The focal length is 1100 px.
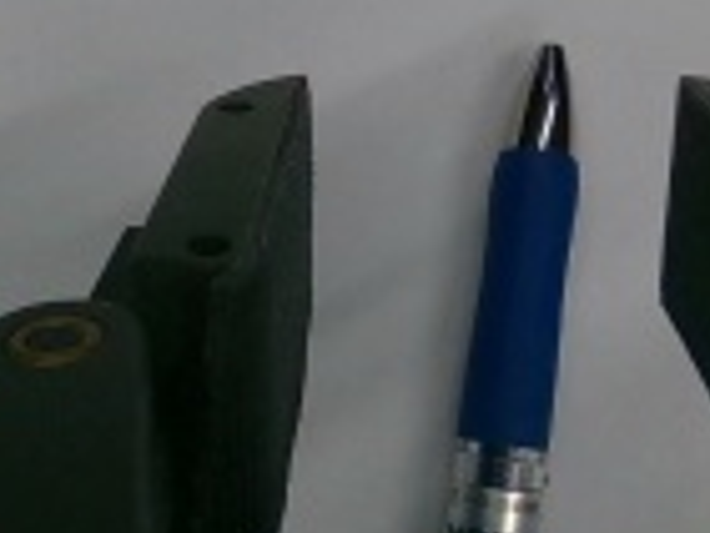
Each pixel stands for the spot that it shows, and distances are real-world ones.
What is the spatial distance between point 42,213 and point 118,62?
0.022 meters

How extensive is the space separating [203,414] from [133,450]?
14 millimetres

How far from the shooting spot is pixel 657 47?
15.9 cm

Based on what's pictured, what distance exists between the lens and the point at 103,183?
5.71 inches

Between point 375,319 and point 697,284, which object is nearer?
point 697,284

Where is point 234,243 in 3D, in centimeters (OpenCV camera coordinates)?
(-0.9, -0.2, 8.0)

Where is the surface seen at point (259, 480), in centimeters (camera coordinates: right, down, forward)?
(-0.7, 1.5, 8.2)

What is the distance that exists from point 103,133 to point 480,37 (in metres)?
0.054

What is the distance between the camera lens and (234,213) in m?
0.083

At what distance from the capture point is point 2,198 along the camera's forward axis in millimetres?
143

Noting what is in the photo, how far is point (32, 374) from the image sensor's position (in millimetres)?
71

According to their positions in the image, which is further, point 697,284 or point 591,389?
point 591,389

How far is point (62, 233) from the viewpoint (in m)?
0.144

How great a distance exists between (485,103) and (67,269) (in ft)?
0.200

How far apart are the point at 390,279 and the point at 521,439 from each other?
0.028 metres

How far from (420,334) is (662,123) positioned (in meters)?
0.048

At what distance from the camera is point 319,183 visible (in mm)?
149

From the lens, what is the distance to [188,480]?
80mm

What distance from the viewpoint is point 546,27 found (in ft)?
0.512

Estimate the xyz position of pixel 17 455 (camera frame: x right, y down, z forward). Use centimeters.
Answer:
(-1.9, 1.1, 6.5)
